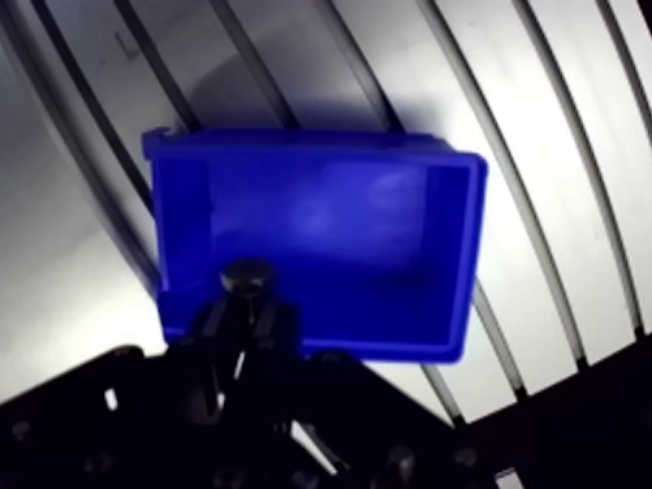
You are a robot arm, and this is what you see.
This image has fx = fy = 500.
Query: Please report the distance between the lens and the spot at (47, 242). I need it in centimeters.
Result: approximately 29.9 cm
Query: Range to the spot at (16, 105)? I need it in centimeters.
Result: approximately 26.8 cm
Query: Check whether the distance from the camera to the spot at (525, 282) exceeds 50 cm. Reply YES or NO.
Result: NO
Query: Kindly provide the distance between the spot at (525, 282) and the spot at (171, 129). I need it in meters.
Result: approximately 0.232 m
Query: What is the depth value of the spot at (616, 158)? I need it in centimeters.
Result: approximately 26.7 cm
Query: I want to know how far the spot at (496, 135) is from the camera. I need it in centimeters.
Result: approximately 27.5 cm
